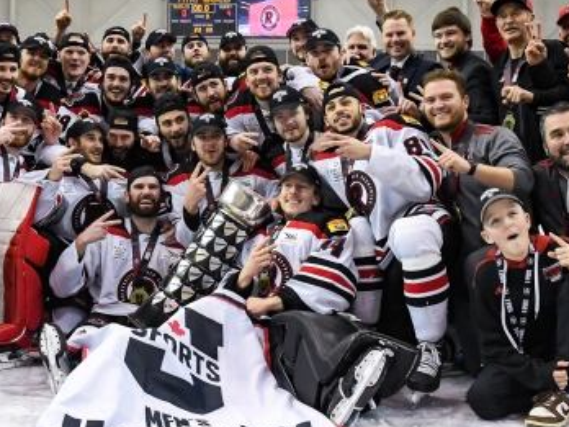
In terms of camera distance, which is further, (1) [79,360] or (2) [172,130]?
(2) [172,130]

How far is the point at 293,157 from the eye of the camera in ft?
12.0

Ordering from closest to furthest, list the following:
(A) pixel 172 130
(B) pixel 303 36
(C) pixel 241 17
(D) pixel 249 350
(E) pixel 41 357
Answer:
(D) pixel 249 350 < (E) pixel 41 357 < (A) pixel 172 130 < (B) pixel 303 36 < (C) pixel 241 17

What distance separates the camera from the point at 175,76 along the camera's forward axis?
175 inches

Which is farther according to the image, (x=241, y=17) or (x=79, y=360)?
(x=241, y=17)

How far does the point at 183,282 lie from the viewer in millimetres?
3316

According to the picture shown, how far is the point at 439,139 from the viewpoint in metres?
3.37

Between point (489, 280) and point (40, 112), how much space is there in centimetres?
256

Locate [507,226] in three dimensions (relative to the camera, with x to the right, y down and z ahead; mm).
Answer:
(730, 47, 2631)

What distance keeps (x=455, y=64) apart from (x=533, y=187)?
3.21ft

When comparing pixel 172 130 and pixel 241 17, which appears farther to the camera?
pixel 241 17

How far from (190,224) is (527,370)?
5.56ft

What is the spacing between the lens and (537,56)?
11.3 ft

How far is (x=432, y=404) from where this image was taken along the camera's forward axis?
9.20 ft

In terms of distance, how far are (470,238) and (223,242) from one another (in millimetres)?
1016

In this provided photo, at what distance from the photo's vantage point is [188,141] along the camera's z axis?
401 centimetres

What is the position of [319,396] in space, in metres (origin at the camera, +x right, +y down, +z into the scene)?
(0.11, 0.59, 2.50)

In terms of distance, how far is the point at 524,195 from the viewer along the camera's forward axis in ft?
10.1

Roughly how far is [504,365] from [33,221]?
2.23m

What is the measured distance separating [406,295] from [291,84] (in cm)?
181

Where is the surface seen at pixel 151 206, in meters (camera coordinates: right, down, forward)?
(-0.63, -0.03, 3.67)

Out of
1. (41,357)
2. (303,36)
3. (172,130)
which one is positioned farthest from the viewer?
(303,36)

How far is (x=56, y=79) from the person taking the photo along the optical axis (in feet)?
15.9
